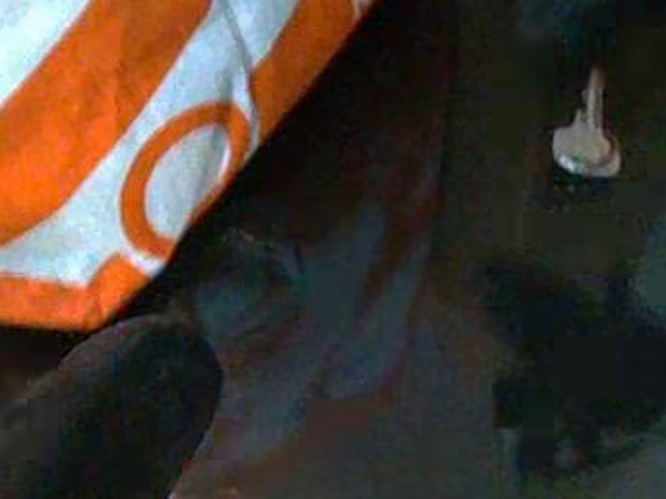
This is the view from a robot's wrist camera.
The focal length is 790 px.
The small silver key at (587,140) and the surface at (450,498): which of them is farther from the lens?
small silver key at (587,140)
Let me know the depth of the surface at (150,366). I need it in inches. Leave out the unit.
3
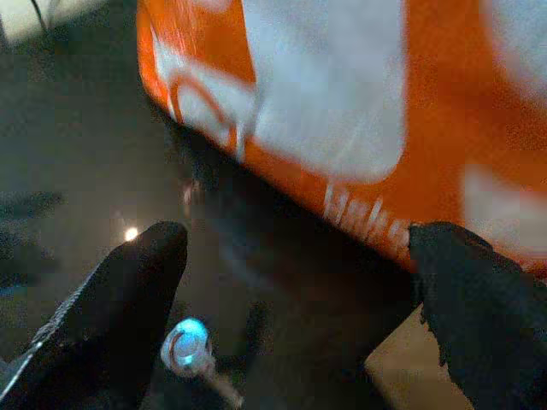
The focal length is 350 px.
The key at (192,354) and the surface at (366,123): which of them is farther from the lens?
key at (192,354)
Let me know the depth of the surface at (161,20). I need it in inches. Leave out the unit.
7
